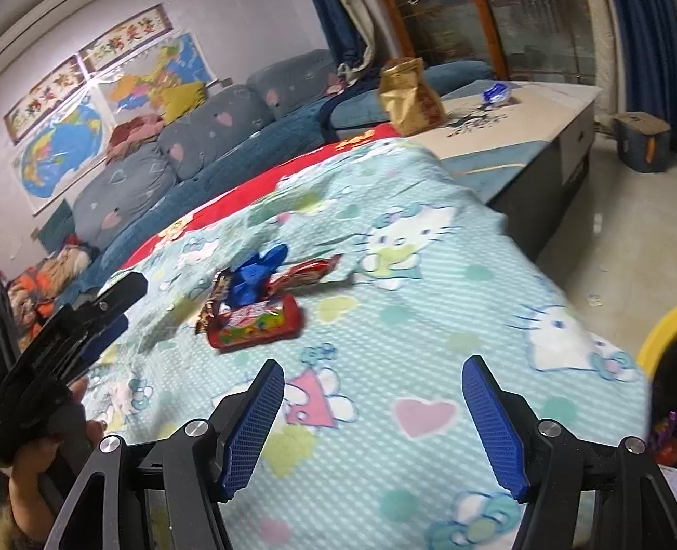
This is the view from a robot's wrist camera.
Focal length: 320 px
* **the surface at <243, 270> vs the surface at <206, 408> depth delta:** 8cm.
* **the surface at <584, 185> z distance from camera:** 106cm.
* **the surface at <544, 116> vs the surface at <314, 99> closest:** The surface at <544, 116>.
* **sensor-to-surface at <585, 205> distance:** 97cm.
* **Euclidean distance the surface at <243, 270> to the surface at <206, 408>:** 14cm.
* **estimated 3D distance, the surface at <585, 205> to the surface at <314, 99>:** 240cm.
* **d(the surface at <544, 116>, the surface at <177, 367>):** 111cm.
